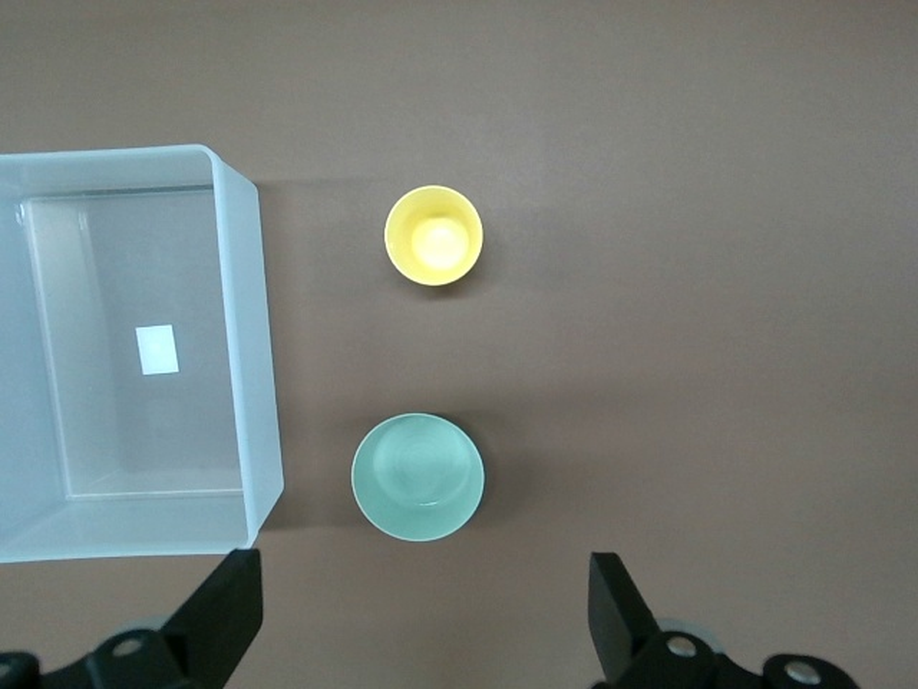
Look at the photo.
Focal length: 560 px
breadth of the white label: 3.4 centimeters
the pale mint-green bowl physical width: 12.2 centimeters
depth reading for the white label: 52.8 centimeters
